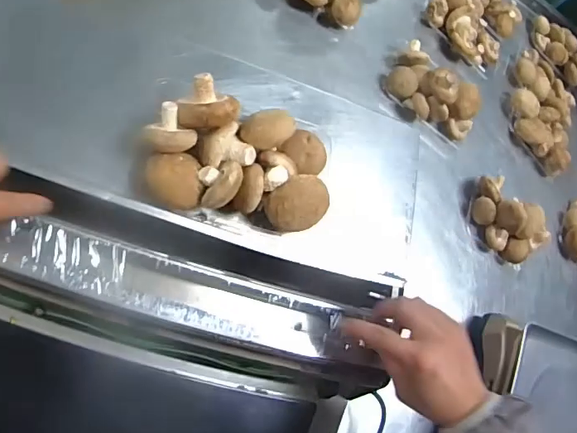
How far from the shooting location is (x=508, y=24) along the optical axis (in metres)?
0.91

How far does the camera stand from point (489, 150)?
842 mm

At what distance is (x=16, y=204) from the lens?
0.964 feet

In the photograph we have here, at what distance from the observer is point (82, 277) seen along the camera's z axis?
378 millimetres

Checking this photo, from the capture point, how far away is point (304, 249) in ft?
1.60

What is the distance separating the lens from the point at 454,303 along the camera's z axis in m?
0.73

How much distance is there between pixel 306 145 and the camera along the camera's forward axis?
45.2 centimetres
